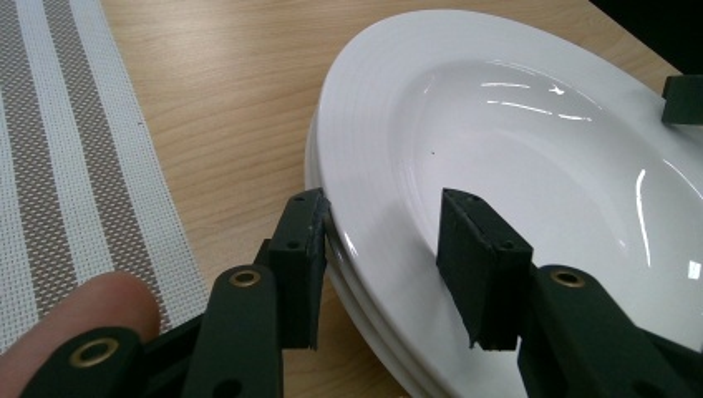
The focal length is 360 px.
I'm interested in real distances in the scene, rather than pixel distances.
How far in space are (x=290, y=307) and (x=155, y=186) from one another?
105 millimetres

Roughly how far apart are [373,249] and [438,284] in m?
0.02

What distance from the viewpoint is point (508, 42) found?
193 mm

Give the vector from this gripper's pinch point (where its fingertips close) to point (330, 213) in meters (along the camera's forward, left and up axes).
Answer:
(-0.018, 0.015, 0.004)

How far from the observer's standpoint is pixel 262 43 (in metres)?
0.22

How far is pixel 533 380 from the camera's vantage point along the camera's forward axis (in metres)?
0.07

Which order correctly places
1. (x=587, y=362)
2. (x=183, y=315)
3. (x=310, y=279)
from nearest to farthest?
(x=587, y=362) → (x=310, y=279) → (x=183, y=315)

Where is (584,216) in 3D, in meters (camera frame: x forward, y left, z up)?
(0.182, -0.118, -0.009)

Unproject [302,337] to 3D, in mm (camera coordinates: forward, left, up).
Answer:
(75, 10, -29)

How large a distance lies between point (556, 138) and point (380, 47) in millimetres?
113

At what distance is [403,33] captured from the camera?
0.555 feet

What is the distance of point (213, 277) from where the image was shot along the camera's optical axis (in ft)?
0.44

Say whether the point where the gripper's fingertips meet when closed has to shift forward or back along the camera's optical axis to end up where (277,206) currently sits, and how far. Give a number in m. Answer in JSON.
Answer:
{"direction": "forward", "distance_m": 0.045}

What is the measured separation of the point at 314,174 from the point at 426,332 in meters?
0.05

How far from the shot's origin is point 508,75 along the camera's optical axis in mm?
189

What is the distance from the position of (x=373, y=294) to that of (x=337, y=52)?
0.615ft

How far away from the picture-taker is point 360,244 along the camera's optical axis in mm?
92

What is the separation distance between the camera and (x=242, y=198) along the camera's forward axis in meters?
0.16

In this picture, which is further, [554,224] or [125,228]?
[554,224]

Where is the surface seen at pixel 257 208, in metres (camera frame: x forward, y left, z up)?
(0.155, 0.040, -0.004)

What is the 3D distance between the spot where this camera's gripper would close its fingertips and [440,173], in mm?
64

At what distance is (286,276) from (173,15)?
20.5 cm

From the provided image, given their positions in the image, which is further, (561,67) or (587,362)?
(561,67)

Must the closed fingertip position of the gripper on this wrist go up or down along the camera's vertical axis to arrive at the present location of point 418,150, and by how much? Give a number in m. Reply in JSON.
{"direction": "up", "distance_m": 0.030}

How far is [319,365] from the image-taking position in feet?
0.42

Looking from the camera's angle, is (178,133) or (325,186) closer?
(325,186)

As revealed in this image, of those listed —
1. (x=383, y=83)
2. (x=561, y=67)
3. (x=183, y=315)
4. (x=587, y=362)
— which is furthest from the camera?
(x=561, y=67)
